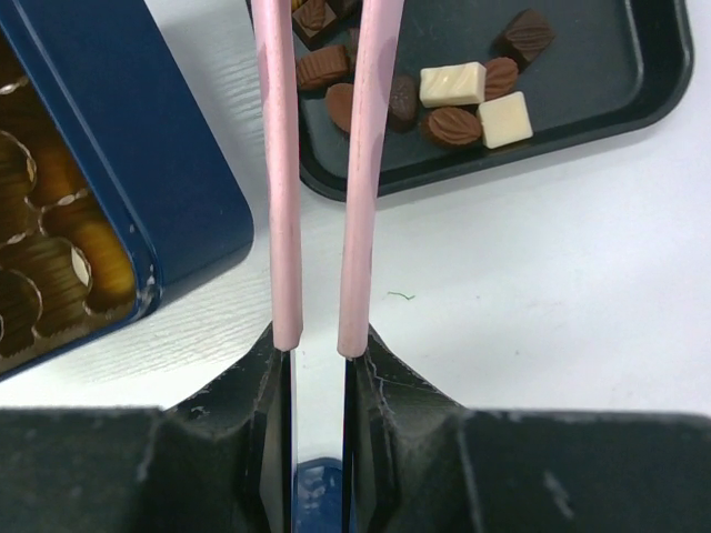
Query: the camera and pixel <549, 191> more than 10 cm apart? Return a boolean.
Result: True
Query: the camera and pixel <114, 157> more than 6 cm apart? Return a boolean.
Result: True
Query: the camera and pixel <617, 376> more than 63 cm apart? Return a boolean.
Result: False
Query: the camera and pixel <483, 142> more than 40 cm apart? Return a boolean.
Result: False
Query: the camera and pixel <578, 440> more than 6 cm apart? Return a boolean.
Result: False
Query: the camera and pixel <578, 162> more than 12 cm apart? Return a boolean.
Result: True
